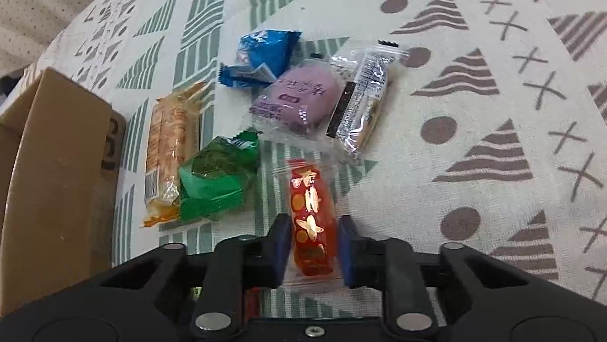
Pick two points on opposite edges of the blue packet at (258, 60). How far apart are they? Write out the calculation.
Physical span: about 3.3 cm
Opposite edges: (257, 85), (261, 30)
Span in pixels = sqrt((261 - 257)^2 + (85 - 30)^2) = 55 px
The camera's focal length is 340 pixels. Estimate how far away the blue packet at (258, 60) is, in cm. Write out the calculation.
Depth = focal length * physical span / span in pixels = 340 * 3.3 / 55 = 20.4 cm
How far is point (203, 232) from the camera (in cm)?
18.8
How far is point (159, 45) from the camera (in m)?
0.305
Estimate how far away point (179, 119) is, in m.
0.207
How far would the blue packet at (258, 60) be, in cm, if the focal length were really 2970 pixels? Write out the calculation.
Depth = focal length * physical span / span in pixels = 2970 * 3.3 / 55 = 178.2 cm
